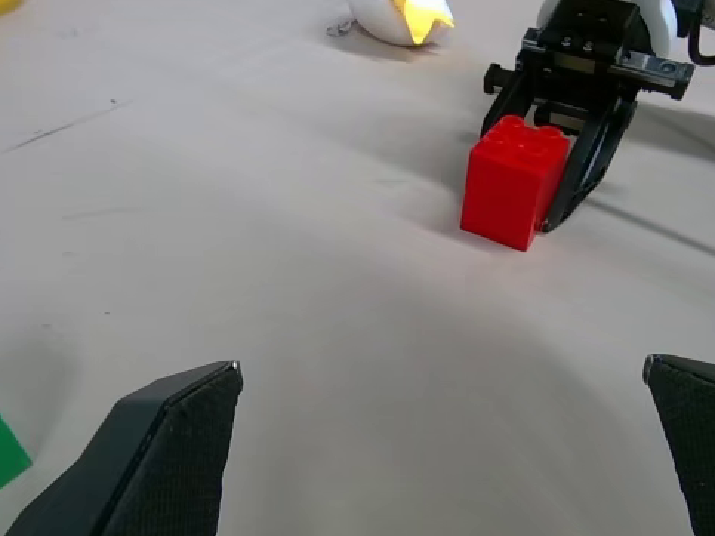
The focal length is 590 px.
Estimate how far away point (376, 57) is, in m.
0.418
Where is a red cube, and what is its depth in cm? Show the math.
Pixel: (517, 163)
Opposite edges: (489, 239), (530, 126)
Size in the image = sqrt((530 - 489)^2 + (239 - 126)^2) = 120 px
True size: about 4.7 cm
Distance = focal length * true size / size in the image = 590 * 4.7 / 120 = 23.1 cm
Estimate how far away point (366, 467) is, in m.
0.161
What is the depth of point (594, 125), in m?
0.260
